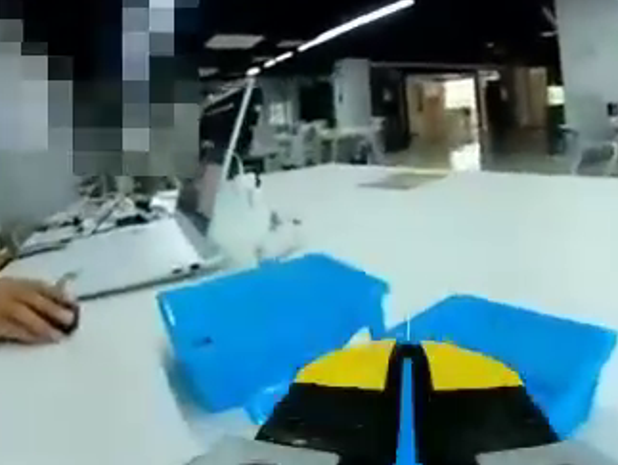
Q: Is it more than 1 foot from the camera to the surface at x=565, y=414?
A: no
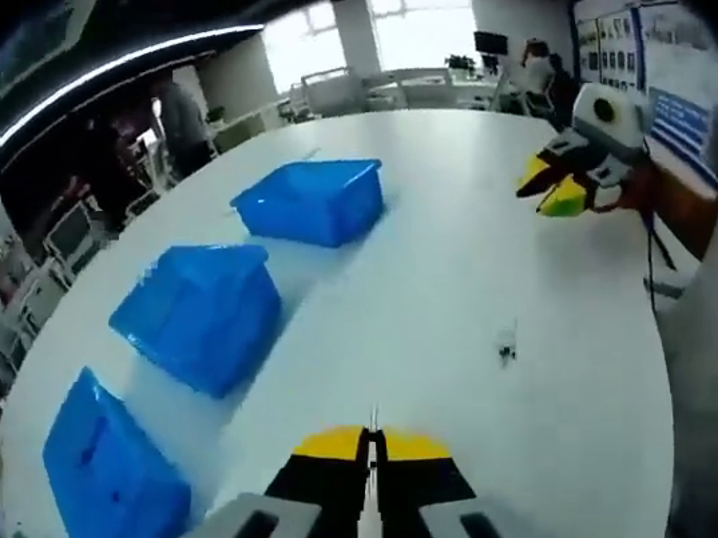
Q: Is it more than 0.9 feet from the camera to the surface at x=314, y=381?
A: no
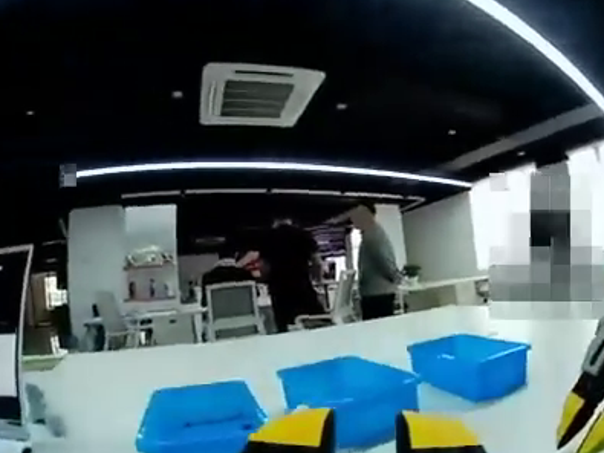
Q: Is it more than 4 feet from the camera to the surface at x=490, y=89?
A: yes
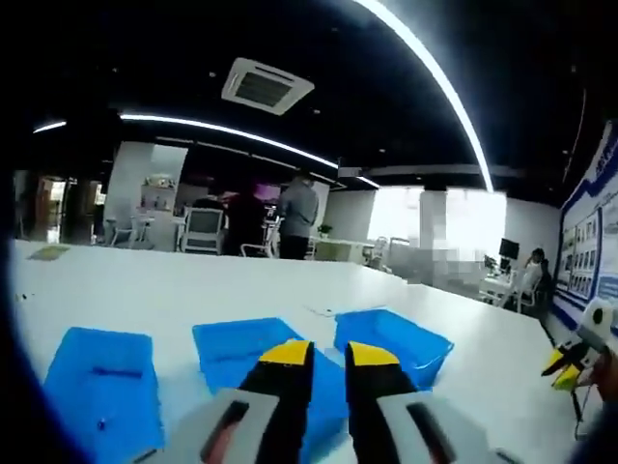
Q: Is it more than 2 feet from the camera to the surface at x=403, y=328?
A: no
